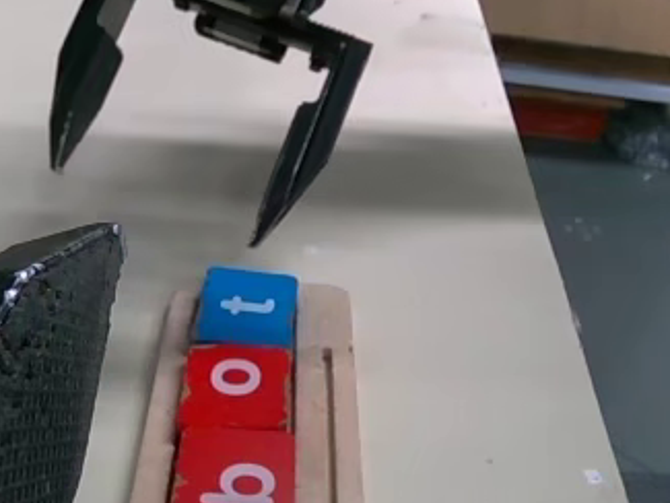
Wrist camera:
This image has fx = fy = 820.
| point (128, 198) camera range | 12.8 in. |
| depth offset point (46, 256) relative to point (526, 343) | -8.1 in. |
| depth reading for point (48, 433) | 3.1 in. |
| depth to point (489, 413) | 10.2 in. |
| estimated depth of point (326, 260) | 12.2 in. |
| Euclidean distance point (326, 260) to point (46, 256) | 9.1 in. |
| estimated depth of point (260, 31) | 11.4 in. |
